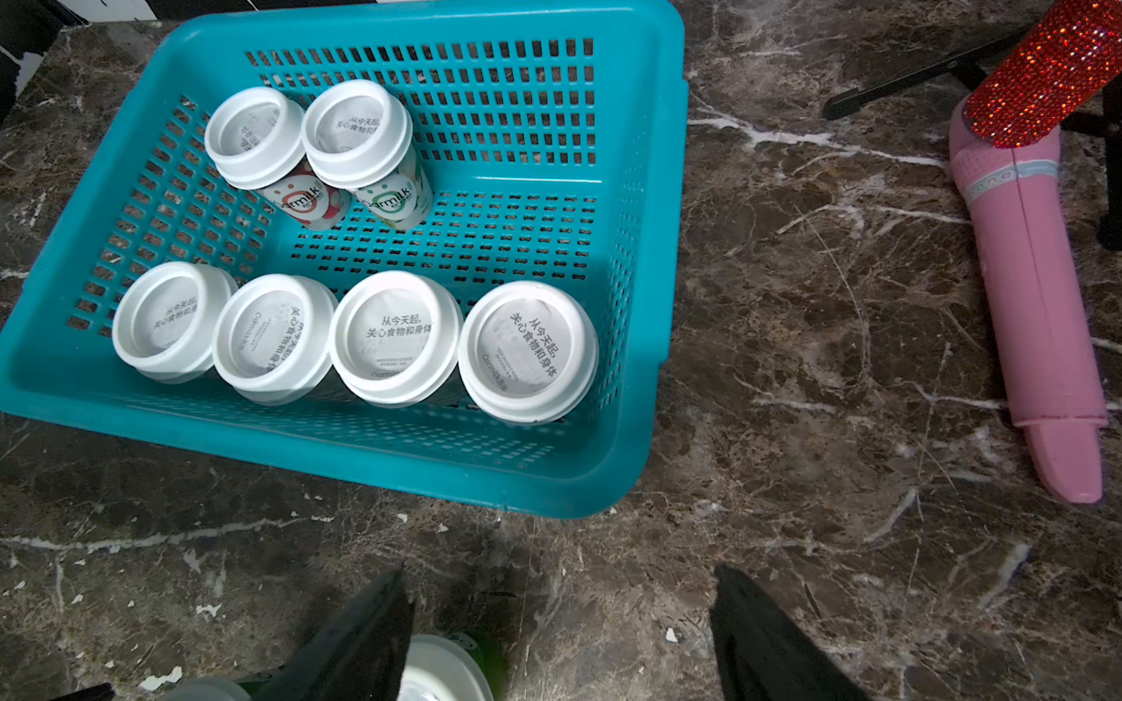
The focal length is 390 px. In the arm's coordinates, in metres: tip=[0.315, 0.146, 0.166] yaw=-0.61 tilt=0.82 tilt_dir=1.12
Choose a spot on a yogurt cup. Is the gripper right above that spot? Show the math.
Yogurt cup: at (255, 149)
Spot straight below the gripper: (600, 540)
Gap right in the image ≈ -0.212 m
Gap up in the image ≈ 0.223 m
Image right, in the arm's axes = (cos(yaw), sin(yaw)) = (cos(-0.61), sin(-0.61)) = (0.820, -0.573)
Image up, in the arm's axes = (-sin(yaw), cos(yaw)) = (0.573, 0.820)
Move = gap right * image right + gap up * image up = -0.212 * (0.820, -0.573) + 0.223 * (0.573, 0.820) = (-0.046, 0.304) m
Goal = tip + move = (0.315, 0.146) + (-0.046, 0.304) = (0.269, 0.450) m
Length of the move = sqrt((-0.046)^2 + 0.304^2) = 0.307 m
Lined up (within 0.02 m)? 0.307 >= 0.02, so no
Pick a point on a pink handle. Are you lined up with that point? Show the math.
Pink handle: at (1003, 179)
Spot straight below the gripper: (600, 540)
Gap right in the image ≈ 0.248 m
Gap up in the image ≈ 0.192 m
Image right, in the arm's axes = (cos(yaw), sin(yaw)) = (cos(-0.61), sin(-0.61)) = (0.820, -0.573)
Image up, in the arm's axes = (-sin(yaw), cos(yaw)) = (0.573, 0.820)
Move = gap right * image right + gap up * image up = 0.248 * (0.820, -0.573) + 0.192 * (0.573, 0.820) = (0.313, 0.015) m
Goal = tip + move = (0.315, 0.146) + (0.313, 0.015) = (0.628, 0.161) m
Length of the move = sqrt(0.313^2 + 0.015^2) = 0.313 m
Lined up (within 0.02 m)? 0.313 >= 0.02, so no
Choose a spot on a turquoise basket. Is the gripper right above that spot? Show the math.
Turquoise basket: at (539, 91)
Spot straight below the gripper: (600, 540)
Gap right in the image ≈ -0.027 m
Gap up in the image ≈ 0.263 m
Image right, in the arm's axes = (cos(yaw), sin(yaw)) = (cos(-0.61), sin(-0.61)) = (0.820, -0.573)
Image up, in the arm's axes = (-sin(yaw), cos(yaw)) = (0.573, 0.820)
Move = gap right * image right + gap up * image up = -0.027 * (0.820, -0.573) + 0.263 * (0.573, 0.820) = (0.129, 0.231) m
Goal = tip + move = (0.315, 0.146) + (0.129, 0.231) = (0.444, 0.377) m
Length of the move = sqrt(0.129^2 + 0.231^2) = 0.265 m
Lined up (within 0.02 m)? 0.265 >= 0.02, so no
